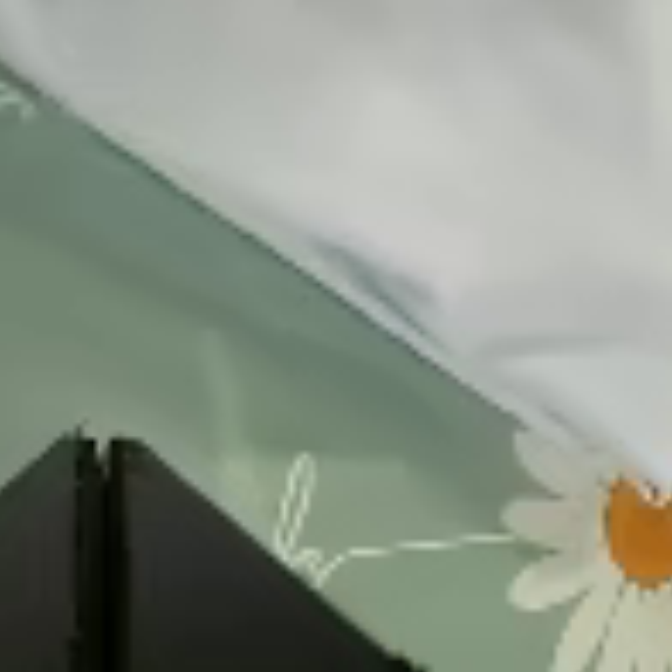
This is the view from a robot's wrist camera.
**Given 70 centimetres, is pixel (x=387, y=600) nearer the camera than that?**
yes

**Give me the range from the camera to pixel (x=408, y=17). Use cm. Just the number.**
46.3

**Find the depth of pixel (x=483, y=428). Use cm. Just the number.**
46.9

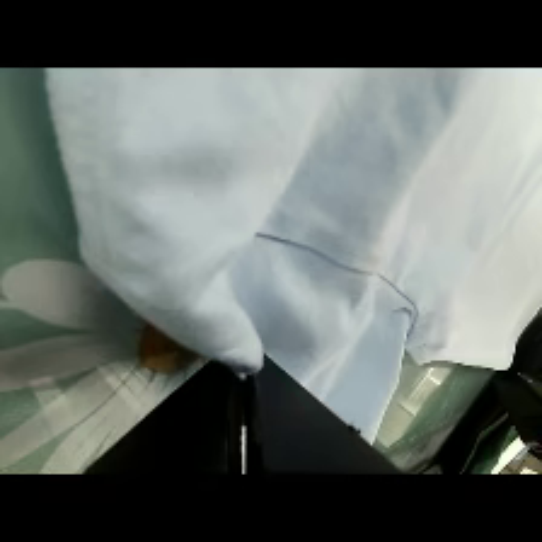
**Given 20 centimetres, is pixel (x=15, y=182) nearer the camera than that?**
yes

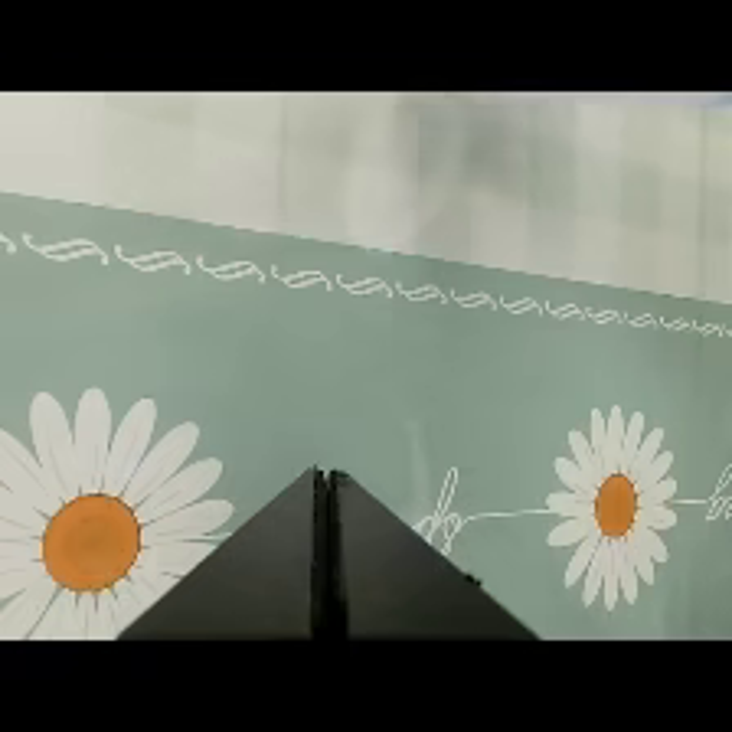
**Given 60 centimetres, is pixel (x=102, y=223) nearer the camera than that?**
yes

